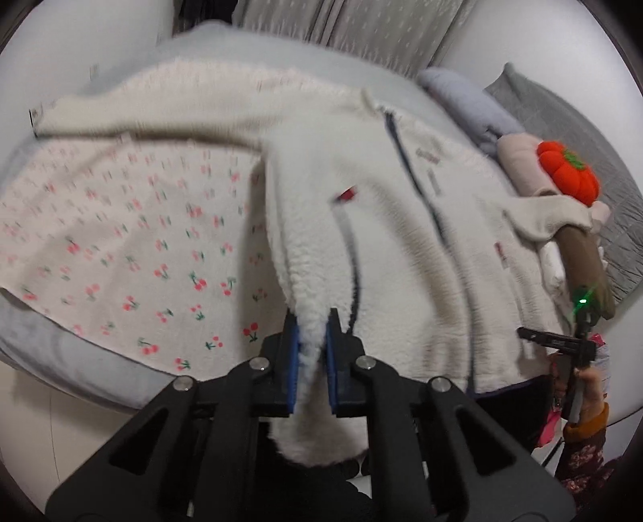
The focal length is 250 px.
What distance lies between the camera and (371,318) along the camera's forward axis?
0.701 feet

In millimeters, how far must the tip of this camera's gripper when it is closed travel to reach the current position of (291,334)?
33

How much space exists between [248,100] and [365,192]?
0.28 metres

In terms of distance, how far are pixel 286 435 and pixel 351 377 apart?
73mm

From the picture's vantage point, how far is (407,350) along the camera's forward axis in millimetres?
204

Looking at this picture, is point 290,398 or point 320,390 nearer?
point 290,398

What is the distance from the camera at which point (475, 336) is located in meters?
0.22

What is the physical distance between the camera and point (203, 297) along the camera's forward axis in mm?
186

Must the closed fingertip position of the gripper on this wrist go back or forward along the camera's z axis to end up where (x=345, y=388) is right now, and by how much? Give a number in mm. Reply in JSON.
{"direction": "back", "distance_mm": 59}

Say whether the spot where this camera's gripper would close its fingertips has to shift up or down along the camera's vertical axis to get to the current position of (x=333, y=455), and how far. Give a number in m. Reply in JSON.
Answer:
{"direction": "down", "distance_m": 0.086}

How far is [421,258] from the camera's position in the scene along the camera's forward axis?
25.6 centimetres

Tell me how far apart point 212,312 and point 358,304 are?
127 millimetres

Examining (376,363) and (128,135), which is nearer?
(376,363)

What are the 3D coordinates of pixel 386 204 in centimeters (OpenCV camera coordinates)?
(9.0, -6.2, 28.9)

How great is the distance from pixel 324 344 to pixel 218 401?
0.185 ft

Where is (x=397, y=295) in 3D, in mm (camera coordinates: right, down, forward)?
(83, 40, 233)

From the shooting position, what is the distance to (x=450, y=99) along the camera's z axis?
39.13 inches

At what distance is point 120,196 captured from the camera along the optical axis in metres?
0.20

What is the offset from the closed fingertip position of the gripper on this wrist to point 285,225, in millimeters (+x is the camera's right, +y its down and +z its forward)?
(-17, -53, 22)

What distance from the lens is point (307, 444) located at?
111mm

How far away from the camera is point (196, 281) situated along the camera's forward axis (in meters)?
0.19

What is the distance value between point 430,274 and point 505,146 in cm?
97.7

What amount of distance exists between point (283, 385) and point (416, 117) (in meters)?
0.92

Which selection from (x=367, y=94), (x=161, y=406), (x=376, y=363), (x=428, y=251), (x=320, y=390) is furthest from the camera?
(x=367, y=94)

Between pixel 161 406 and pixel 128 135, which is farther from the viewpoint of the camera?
pixel 128 135

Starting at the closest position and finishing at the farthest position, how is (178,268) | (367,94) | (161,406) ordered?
(161,406), (178,268), (367,94)

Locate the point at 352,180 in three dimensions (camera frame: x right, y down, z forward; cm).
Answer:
(5.0, -9.7, 30.4)
